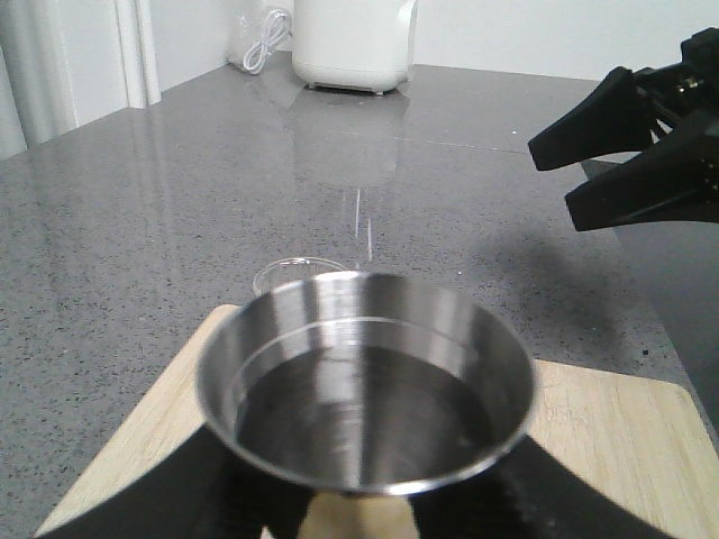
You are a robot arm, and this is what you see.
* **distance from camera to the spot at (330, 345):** 4.1 inches
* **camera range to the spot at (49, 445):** 10.7 inches
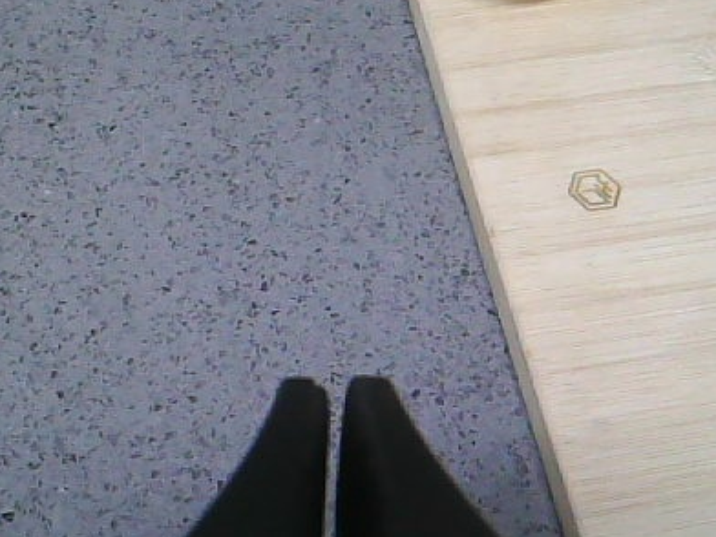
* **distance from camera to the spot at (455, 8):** 13.6 inches
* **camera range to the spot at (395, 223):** 12.7 inches
